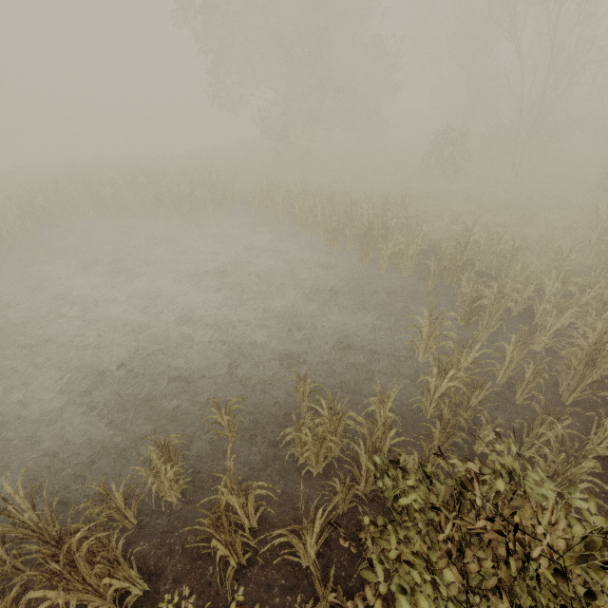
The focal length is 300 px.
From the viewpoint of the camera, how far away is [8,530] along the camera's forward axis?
409 centimetres

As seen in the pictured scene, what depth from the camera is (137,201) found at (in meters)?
17.2

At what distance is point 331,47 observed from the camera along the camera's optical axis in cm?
2122

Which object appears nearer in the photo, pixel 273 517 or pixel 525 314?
pixel 273 517

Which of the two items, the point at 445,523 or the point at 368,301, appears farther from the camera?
the point at 368,301

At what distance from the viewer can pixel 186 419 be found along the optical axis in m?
6.74

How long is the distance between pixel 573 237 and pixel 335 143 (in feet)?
73.6

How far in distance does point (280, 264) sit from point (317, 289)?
231 centimetres

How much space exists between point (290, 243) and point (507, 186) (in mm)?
13358

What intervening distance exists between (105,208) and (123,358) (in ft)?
45.6

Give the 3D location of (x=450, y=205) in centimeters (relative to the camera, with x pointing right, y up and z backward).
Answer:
(740, 496, -1533)

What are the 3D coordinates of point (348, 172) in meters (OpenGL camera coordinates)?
(3.16, 9.42, -21.77)

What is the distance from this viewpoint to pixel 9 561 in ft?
14.5

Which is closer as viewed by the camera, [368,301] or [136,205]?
[368,301]

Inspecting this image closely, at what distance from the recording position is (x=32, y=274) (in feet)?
39.9

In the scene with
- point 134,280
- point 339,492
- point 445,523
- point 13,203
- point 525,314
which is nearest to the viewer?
point 445,523

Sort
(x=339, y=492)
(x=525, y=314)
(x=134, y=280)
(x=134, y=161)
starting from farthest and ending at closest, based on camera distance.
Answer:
(x=134, y=161)
(x=134, y=280)
(x=525, y=314)
(x=339, y=492)

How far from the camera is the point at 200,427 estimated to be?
655 cm

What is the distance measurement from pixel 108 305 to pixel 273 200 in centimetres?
911

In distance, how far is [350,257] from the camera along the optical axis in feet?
40.5

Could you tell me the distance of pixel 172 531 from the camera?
504cm

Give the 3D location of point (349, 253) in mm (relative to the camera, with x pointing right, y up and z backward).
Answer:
(1882, 2120, -12680)
